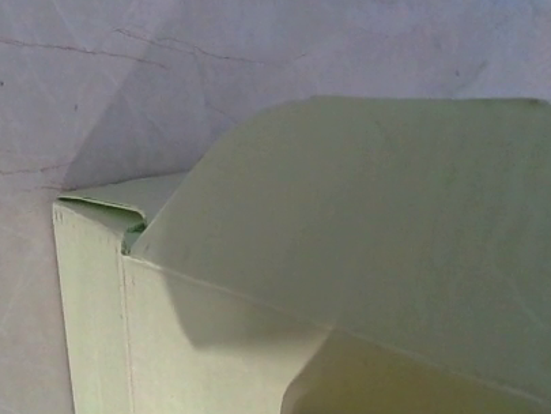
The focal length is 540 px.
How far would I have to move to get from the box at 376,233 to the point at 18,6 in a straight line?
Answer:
Somewhere around 4.0 in.
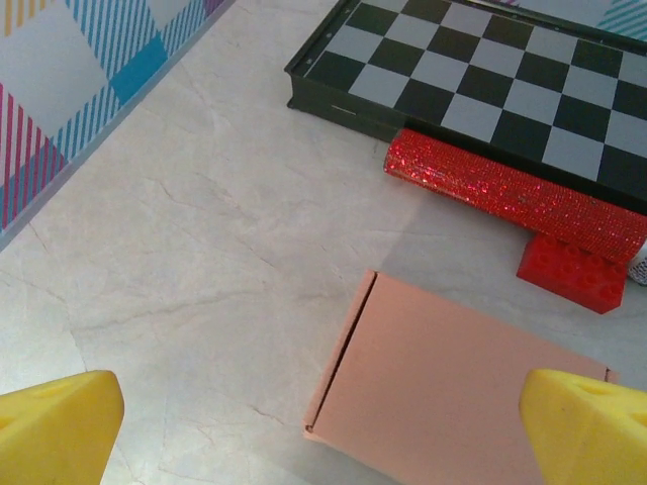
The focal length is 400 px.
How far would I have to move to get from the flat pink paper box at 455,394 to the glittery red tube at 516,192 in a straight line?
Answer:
Somewhere around 6.0 in.
